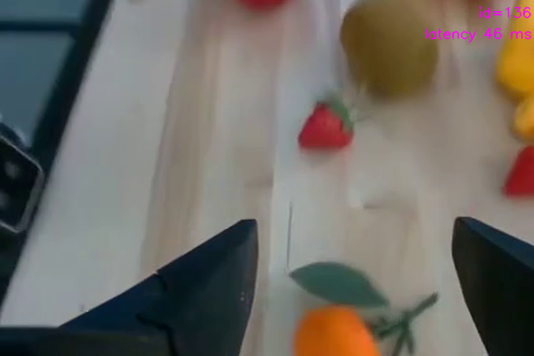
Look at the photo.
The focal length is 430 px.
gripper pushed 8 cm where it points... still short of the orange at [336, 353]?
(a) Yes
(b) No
b
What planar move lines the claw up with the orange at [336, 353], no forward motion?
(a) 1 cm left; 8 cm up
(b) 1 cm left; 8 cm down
b
